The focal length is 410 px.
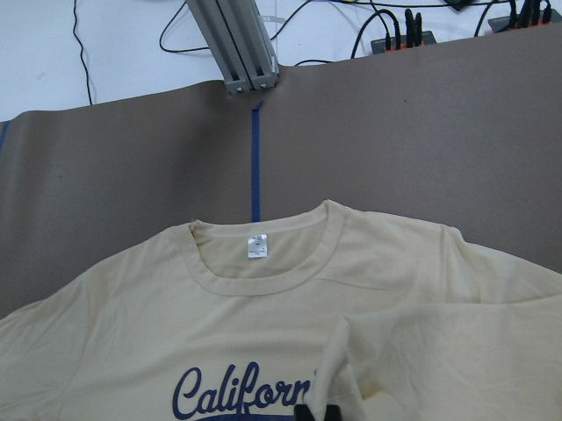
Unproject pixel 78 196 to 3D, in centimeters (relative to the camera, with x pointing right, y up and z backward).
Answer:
(-26.8, 1.7, -53.4)

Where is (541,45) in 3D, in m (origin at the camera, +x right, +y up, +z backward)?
(0.301, 0.191, -0.470)

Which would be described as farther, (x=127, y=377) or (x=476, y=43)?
(x=476, y=43)

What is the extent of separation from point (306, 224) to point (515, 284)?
0.207m

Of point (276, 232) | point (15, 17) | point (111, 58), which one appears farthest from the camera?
point (15, 17)

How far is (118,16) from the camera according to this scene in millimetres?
839

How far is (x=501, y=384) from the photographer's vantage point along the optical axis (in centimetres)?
33.7

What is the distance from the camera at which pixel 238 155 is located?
1.649 ft

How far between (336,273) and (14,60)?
2.805 ft

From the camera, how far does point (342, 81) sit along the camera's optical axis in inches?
20.18

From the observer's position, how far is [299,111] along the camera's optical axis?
0.508 meters

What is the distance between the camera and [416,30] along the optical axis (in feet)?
1.927

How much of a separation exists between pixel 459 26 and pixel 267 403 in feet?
1.991

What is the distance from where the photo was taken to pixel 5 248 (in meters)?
0.525

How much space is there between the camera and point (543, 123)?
431 mm

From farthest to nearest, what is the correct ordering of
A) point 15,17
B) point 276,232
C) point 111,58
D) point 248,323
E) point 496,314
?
point 15,17 > point 111,58 > point 276,232 > point 248,323 > point 496,314

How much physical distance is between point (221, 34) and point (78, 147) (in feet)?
0.884

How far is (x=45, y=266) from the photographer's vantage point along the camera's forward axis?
501 millimetres

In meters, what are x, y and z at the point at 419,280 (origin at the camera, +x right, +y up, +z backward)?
(0.133, -0.069, -0.395)

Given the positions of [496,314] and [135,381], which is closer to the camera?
[496,314]

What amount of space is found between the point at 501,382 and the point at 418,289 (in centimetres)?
10.0

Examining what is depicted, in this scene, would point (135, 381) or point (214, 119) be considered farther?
point (214, 119)

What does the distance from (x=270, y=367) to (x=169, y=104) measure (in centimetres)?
37.2
